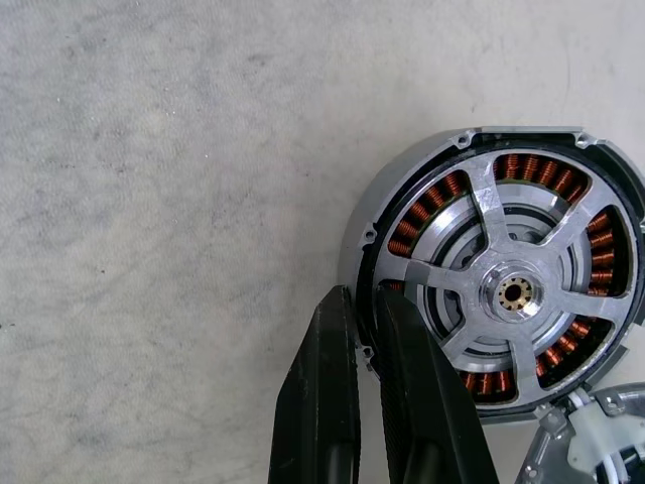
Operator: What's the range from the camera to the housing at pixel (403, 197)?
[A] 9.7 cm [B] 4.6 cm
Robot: A
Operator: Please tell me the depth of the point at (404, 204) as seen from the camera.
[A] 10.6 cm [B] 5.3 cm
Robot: A
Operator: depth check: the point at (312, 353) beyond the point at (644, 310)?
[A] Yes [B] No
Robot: B
